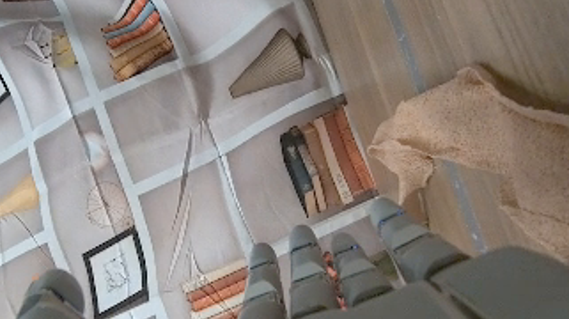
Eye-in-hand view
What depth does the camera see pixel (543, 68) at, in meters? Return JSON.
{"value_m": 0.190}

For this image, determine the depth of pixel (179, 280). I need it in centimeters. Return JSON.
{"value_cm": 55.5}

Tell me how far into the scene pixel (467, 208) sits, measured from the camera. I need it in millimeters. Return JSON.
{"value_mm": 301}

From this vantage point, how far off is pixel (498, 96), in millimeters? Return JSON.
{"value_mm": 206}

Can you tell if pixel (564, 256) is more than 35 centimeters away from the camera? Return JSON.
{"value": false}

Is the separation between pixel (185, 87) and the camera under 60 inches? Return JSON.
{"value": true}

